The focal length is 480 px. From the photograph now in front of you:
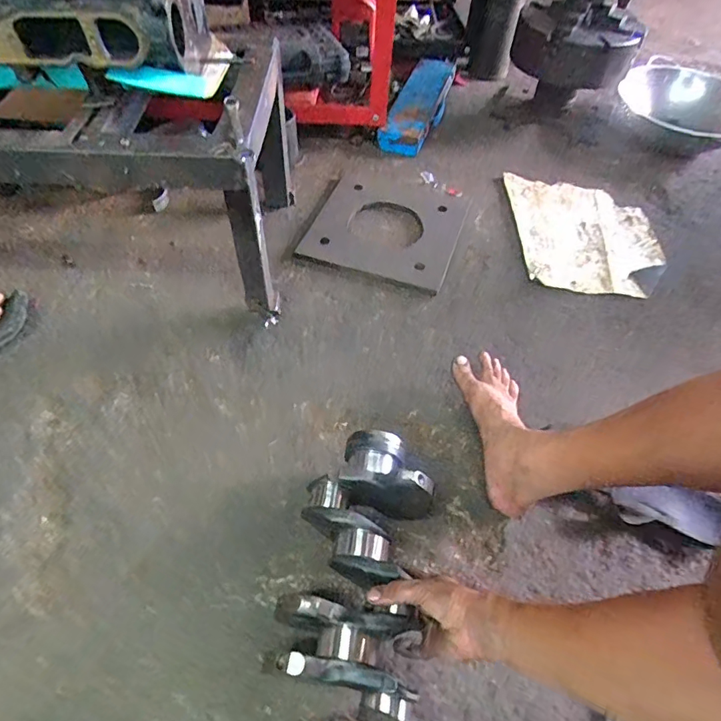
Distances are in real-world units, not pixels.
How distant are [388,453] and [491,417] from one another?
0.551ft

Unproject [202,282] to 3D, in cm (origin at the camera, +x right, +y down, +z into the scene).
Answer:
(-30.6, -15.1, 92.9)

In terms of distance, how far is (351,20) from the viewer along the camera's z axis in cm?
123.4

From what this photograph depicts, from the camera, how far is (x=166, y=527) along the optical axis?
2.151 ft

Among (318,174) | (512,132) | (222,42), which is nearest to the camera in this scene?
(222,42)

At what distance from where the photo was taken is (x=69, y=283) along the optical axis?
0.908 m

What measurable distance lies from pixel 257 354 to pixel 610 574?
622 millimetres

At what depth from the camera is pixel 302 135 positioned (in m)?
1.227

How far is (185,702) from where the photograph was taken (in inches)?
21.47

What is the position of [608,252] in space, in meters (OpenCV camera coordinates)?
(0.556, -0.243, 1.080)

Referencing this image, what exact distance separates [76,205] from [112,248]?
0.194m

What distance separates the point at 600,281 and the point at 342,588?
79.7 cm

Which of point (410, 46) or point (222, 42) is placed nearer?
point (222, 42)

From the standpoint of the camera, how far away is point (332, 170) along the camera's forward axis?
3.803ft

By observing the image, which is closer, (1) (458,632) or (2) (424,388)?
(1) (458,632)

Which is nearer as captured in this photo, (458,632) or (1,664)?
(458,632)

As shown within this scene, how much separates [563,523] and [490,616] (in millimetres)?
281

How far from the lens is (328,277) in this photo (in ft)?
3.092

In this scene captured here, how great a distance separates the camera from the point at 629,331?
0.916 metres

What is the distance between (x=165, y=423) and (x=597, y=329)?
787mm

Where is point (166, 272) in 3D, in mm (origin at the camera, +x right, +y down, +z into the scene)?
(-377, -170, 935)

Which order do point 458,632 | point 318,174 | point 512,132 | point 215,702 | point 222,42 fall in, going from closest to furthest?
1. point 458,632
2. point 215,702
3. point 222,42
4. point 318,174
5. point 512,132

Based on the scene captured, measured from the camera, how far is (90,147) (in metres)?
0.615
